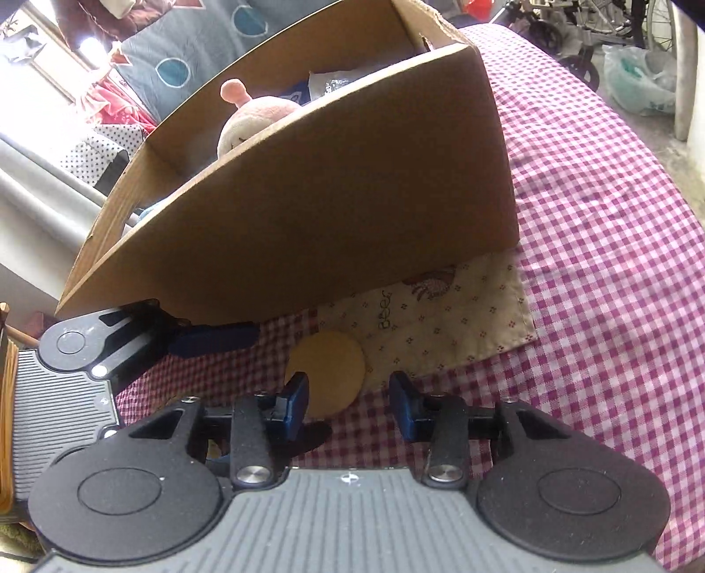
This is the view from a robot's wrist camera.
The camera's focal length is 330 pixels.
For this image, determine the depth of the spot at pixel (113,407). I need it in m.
0.115 meters
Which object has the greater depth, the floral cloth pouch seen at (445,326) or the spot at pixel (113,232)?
The spot at pixel (113,232)
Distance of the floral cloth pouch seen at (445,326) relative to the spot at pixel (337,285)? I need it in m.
0.065 meters
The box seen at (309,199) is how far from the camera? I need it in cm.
12.9 centimeters
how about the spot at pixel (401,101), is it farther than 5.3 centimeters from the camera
Yes
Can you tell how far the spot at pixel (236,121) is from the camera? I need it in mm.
221 millimeters
